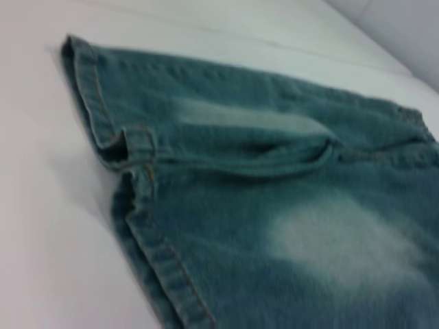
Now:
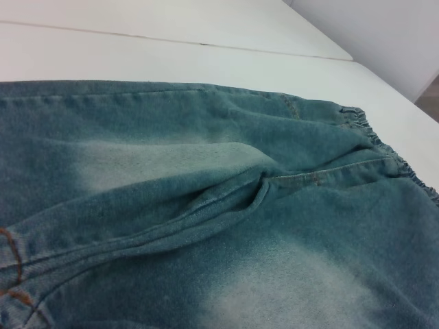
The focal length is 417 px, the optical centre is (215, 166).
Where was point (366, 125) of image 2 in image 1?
[422, 125]
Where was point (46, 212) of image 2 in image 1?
[169, 124]
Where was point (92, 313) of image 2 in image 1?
[193, 206]
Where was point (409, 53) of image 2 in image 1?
out of view
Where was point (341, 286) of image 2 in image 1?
[390, 238]
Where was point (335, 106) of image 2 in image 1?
[394, 105]
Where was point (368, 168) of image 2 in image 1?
[422, 158]
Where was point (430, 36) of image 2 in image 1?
out of view
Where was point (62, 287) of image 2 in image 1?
[173, 178]
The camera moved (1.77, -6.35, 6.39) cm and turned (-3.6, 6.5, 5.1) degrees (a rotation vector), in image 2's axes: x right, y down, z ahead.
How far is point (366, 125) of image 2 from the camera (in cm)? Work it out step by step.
Match in image 1: (422, 125)
Lens distortion: small
Without the rotation = (422, 125) rotated by (3.6, -6.5, -5.1) degrees = (362, 85)
Disparity in y = 85 - 125 = -40 px
Pixels from centre = 85 - 166 = -81 px
Depth = (focal length * move down - pixels from centre * move ahead) / disparity = (417 * (-6.35) - (-81) * 6.39) / (-40) = (-2647.95 - (-517.59)) / (-40) = -2130.36 / (-40) = 53.3 cm
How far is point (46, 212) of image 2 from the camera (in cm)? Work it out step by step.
Match in image 1: (169, 124)
Lens distortion: small
Without the rotation = (169, 124) rotated by (3.6, -6.5, -5.1) degrees = (115, 103)
Disparity in y = 103 - 212 = -109 px
Pixels from centre = 103 - 166 = -63 px
Depth = (focal length * move down - pixels from centre * move ahead) / disparity = (417 * (-6.35) - (-63) * 6.39) / (-109) = (-2647.95 - (-402.57)) / (-109) = -2245.38 / (-109) = 20.6 cm
